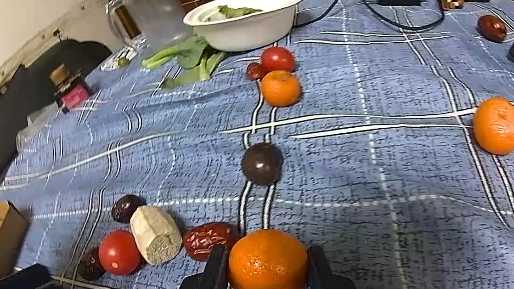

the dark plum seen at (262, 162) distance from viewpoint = 172 millimeters
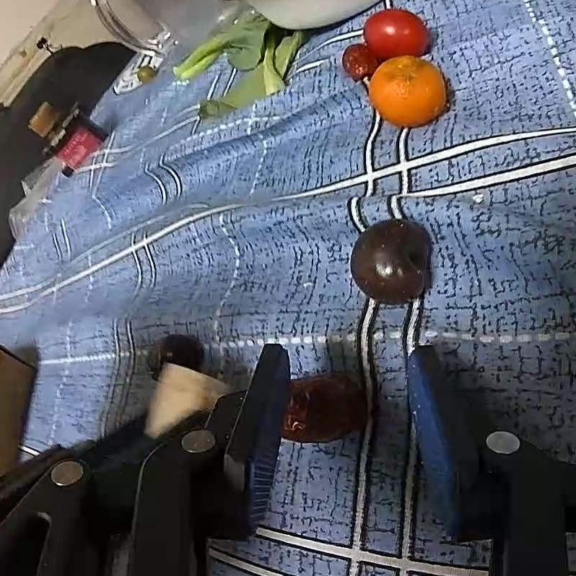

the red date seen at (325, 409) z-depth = 125 millimeters
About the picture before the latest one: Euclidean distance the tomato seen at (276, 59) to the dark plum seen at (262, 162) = 127 millimeters
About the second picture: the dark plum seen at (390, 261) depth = 135 millimeters
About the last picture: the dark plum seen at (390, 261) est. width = 26 millimeters
